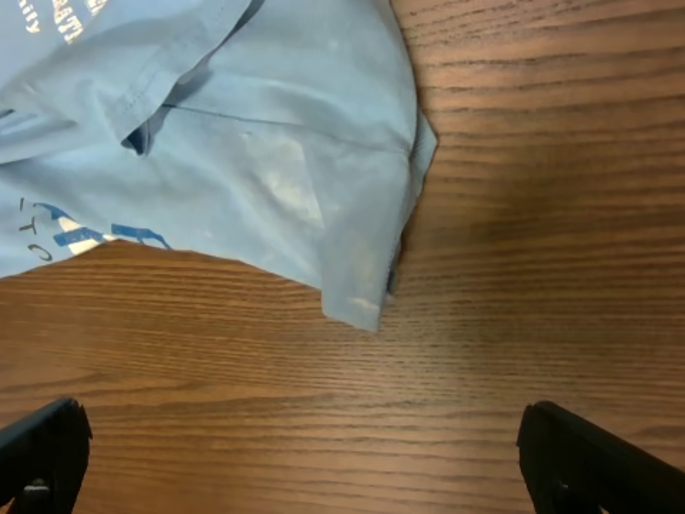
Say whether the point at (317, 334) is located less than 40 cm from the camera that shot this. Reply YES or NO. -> YES
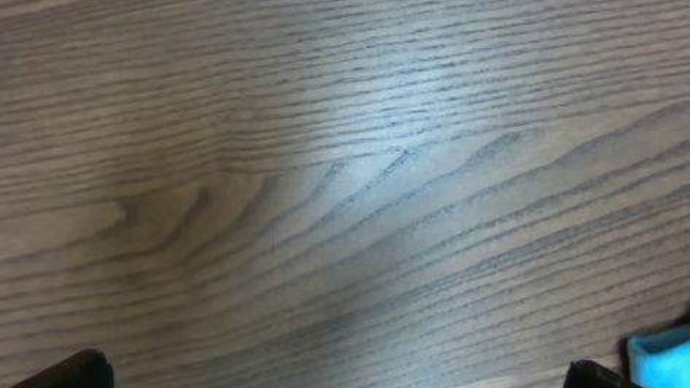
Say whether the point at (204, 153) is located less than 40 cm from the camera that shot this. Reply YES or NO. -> YES
